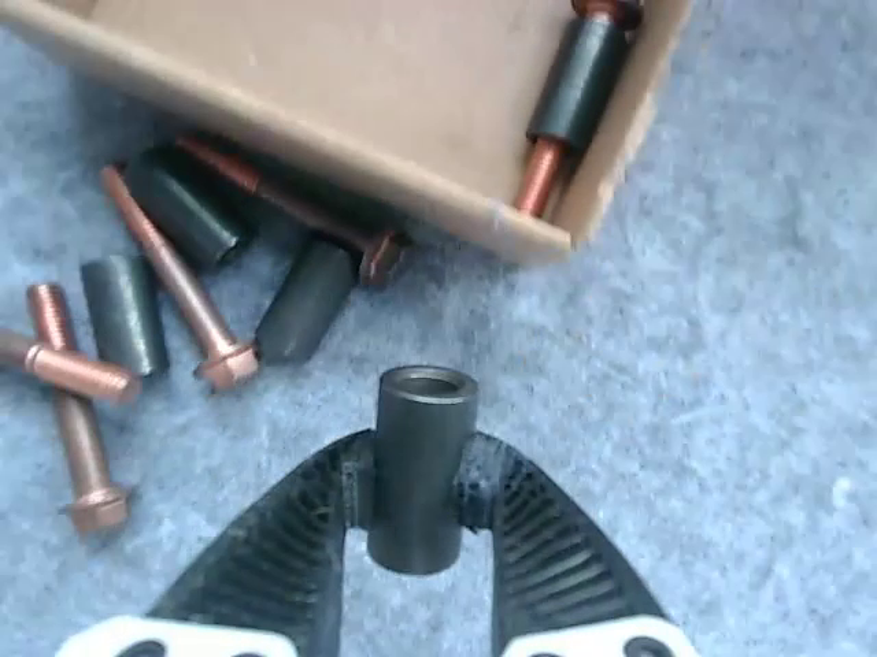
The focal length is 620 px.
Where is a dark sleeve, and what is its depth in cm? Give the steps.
Pixel: (426, 405)
Edges: (376, 466), (458, 473)
Size in the image = √((458 - 376)² + (473 - 466)²) = 82 px
Actual size ≈ 1.4 cm
Distance = focal length × actual size / size in the image = 620 × 1.4 / 82 = 10.6 cm
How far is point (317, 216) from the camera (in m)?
0.18
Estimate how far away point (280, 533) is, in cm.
9.1
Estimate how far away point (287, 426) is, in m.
0.19
